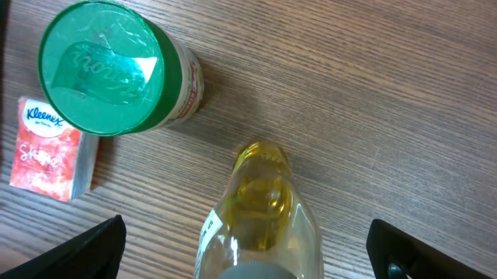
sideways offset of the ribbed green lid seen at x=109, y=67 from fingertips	Left by 2.6 in
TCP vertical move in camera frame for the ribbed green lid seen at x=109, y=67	Up
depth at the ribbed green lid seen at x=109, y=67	4.8 in
